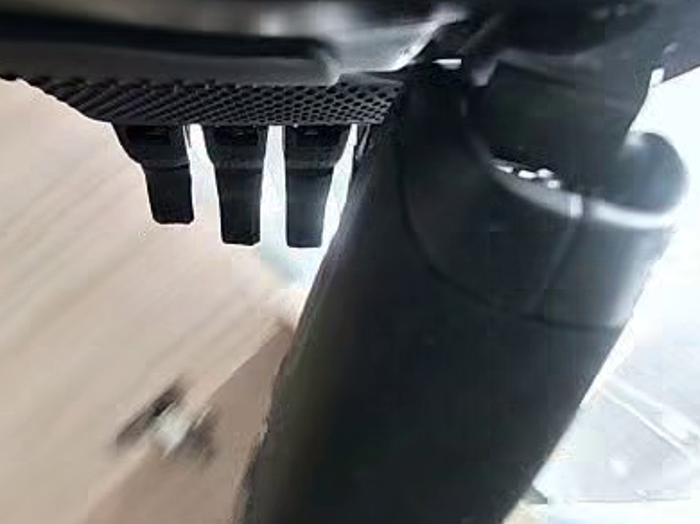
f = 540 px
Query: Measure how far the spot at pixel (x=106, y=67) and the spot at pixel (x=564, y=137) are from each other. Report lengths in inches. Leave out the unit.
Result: 2.0
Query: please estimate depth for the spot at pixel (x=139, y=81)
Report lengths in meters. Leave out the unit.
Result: 0.068
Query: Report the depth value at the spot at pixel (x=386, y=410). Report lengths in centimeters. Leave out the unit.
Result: 7.8
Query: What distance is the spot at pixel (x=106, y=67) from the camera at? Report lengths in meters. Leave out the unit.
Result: 0.058
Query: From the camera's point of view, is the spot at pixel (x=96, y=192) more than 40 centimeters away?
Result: no
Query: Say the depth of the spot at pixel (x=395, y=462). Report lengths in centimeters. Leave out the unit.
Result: 8.1
